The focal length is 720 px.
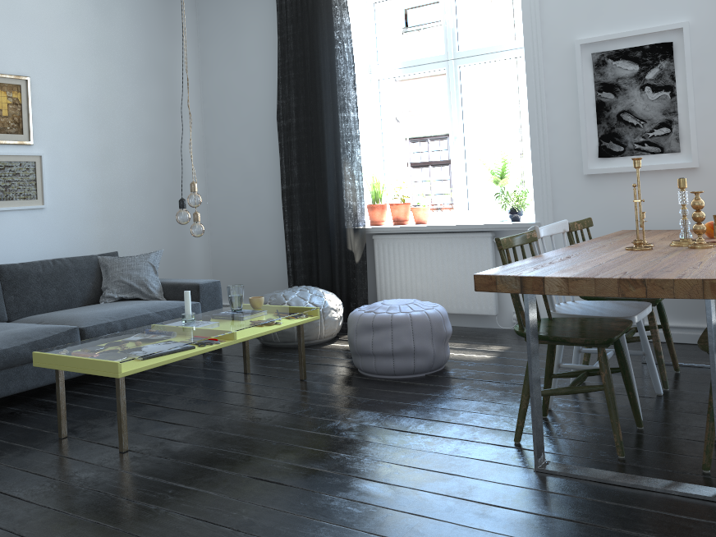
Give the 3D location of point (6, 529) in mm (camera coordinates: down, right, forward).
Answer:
(849, -1153, 2479)

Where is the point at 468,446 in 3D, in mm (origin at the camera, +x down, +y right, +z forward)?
(703, 440, 3005)

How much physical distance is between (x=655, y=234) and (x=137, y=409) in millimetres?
2934

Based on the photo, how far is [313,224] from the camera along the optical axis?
19.2 feet

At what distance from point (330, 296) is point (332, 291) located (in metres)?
0.59

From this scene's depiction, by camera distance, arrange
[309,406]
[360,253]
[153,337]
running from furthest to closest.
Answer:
[153,337], [360,253], [309,406]

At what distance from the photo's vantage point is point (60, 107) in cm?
534

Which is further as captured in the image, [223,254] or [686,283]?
[223,254]

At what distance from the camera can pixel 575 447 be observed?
2.92m

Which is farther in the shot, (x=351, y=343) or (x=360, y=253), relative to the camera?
(x=360, y=253)

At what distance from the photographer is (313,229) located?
586 centimetres

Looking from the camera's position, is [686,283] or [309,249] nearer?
[686,283]

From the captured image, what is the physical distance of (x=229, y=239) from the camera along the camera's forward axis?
6.56 metres

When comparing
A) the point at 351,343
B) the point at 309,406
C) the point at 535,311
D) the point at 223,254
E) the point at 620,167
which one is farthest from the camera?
the point at 223,254

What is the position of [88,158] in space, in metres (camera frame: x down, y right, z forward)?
(-0.86, -2.11, 5.57)

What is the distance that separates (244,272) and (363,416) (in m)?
3.28

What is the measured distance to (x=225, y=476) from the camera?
2824 mm

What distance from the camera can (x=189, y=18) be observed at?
6.41 m

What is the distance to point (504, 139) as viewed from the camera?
5.53 m

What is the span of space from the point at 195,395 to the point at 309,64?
2902 mm

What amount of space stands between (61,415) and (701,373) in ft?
10.4

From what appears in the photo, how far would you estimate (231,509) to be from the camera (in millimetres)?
2534

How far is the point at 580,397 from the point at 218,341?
176 centimetres
